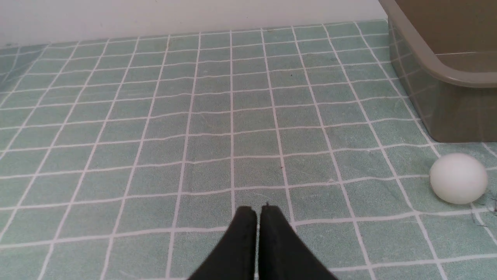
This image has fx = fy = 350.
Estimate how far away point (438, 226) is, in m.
0.267
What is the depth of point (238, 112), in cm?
39.1
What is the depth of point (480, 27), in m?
0.429
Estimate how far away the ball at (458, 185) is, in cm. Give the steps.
Actual size ≈ 4.0 cm
Opposite edges: (458, 153), (458, 204)
Size in the image = 204 − 153 = 51 px
Distance from the camera = focal length × actual size / size in the image = 350 × 4.0 / 51 = 27.5 cm
